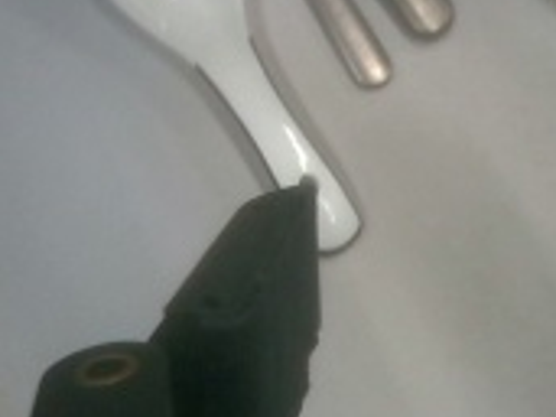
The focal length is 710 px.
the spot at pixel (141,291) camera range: 21.2 cm
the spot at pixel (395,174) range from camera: 21.5 cm
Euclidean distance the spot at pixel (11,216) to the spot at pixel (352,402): 11.1 cm
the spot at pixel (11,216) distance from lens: 22.2 cm
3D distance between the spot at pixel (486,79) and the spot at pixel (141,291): 12.4 cm
